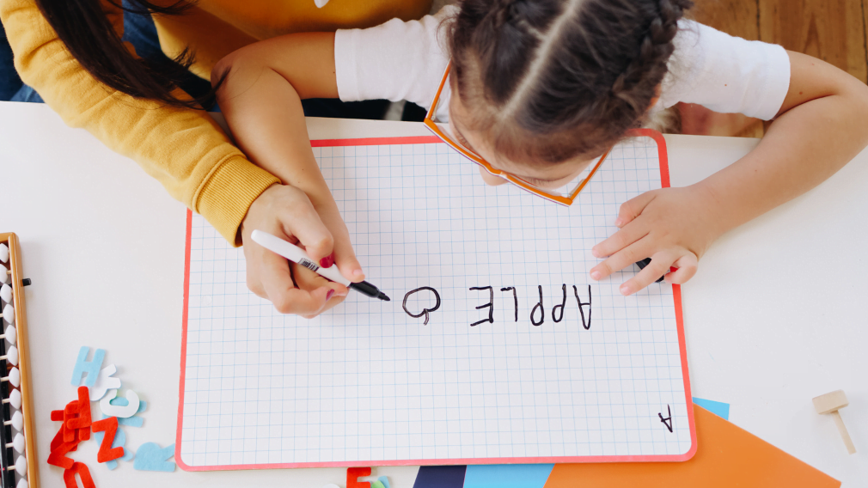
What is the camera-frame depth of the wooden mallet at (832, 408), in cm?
56.8
